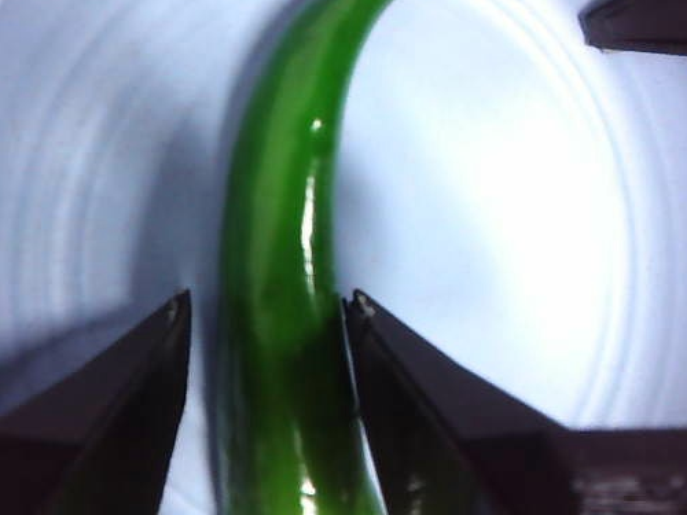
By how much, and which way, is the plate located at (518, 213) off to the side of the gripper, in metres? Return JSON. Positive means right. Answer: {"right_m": 0.072}
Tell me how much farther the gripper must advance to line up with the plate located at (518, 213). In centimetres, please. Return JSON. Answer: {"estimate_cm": 5.4}
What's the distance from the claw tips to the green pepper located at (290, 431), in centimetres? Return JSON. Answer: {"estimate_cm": 2.4}
